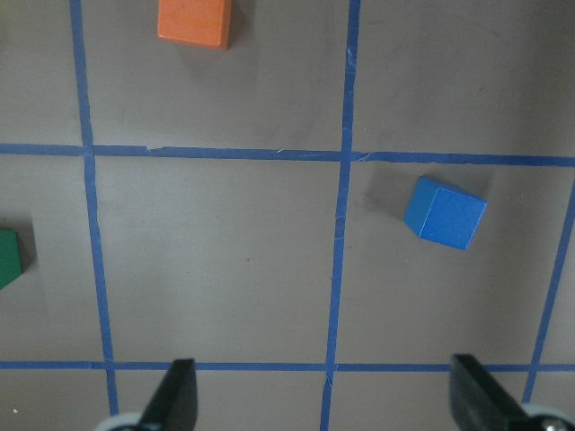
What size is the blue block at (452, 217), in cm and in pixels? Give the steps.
Real span ≈ 6.4 cm
Endpoints: (411, 201), (476, 227)
Span in pixels = √((476 - 411)² + (227 - 201)²) = 70 px
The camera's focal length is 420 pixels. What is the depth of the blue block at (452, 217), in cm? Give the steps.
Depth = focal length · real span / span in pixels = 420 · 6.4 / 70 = 38.4 cm
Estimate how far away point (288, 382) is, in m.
0.477
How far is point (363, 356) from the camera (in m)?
0.470
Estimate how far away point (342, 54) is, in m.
0.378
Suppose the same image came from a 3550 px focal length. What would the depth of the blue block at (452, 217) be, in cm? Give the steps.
Depth = focal length · real span / span in pixels = 3550 · 6.4 / 70 = 324.6 cm
